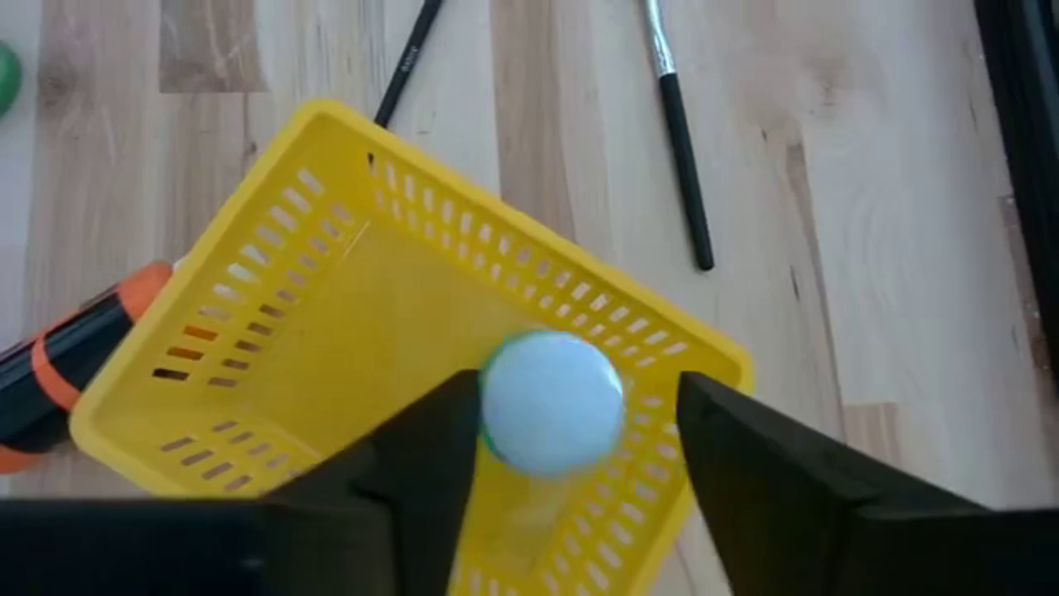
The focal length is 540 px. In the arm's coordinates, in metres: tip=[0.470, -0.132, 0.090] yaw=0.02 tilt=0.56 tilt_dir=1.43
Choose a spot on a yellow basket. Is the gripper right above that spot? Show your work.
Yellow basket: pixel (366, 272)
Spot straight below the gripper: (581, 391)
Offset right in the image ~ -0.064 m
Offset up in the image ~ 0.046 m
Image right, in the arm's axes = (cos(yaw), sin(yaw)) = (cos(0.02), sin(0.02)) = (1.000, 0.020)
Image up, in the arm's axes = (-sin(yaw), cos(yaw)) = (-0.020, 1.000)
Move = offset right * image right + offset up * image up = -0.064 * (1.000, 0.020) + 0.046 * (-0.020, 1.000) = (-0.065, 0.045) m
New position = tip + move = (0.470, -0.132) + (-0.065, 0.045) = (0.405, -0.087) m
Distance to move = sqrt((-0.065)**2 + 0.045**2) = 0.079 m
Lined up (within 0.02 m)? 0.079 >= 0.02, so no
